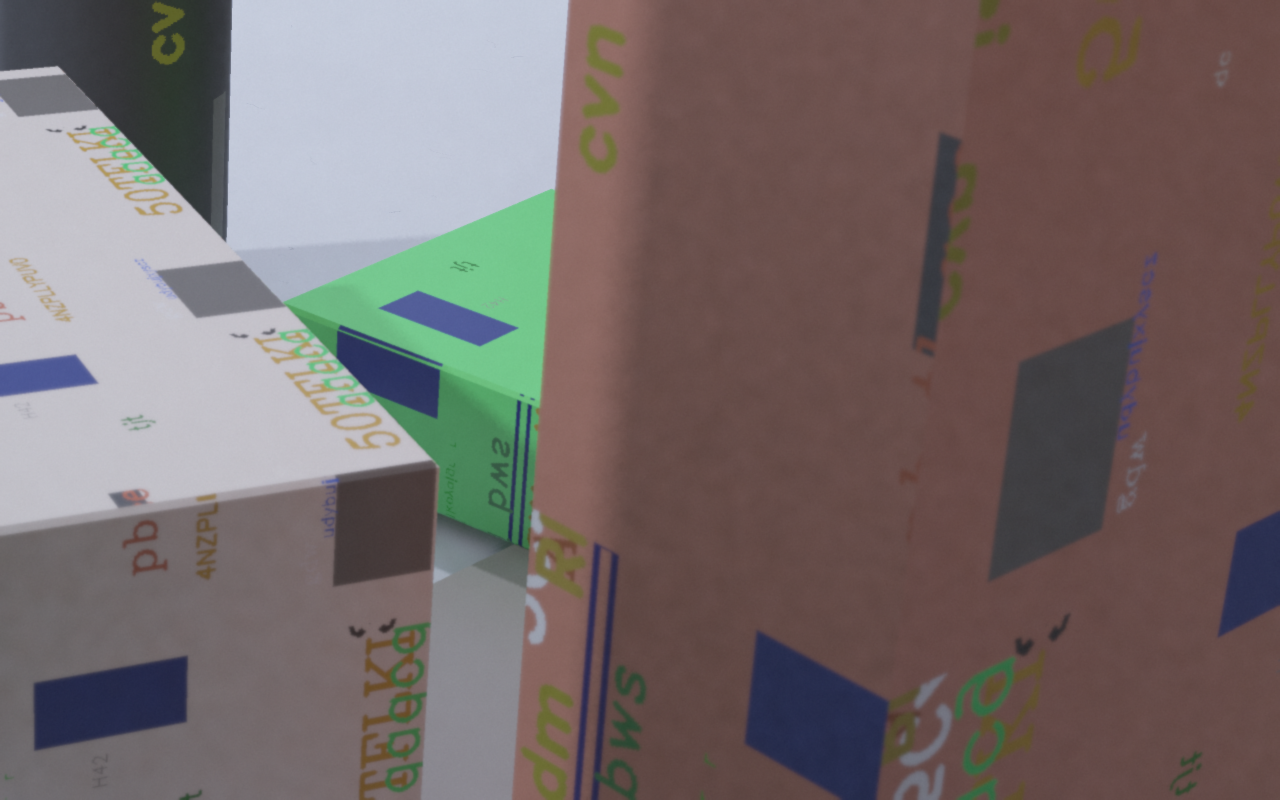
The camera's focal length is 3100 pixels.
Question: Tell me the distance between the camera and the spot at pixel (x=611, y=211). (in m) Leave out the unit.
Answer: 0.335

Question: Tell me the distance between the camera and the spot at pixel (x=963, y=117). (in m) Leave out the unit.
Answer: 0.296

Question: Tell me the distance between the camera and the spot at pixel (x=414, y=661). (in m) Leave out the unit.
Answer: 0.398

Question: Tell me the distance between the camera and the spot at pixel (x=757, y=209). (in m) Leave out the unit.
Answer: 0.319

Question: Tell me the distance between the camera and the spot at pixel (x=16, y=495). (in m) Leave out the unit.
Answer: 0.370

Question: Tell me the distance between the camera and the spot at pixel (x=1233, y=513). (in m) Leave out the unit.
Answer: 0.364

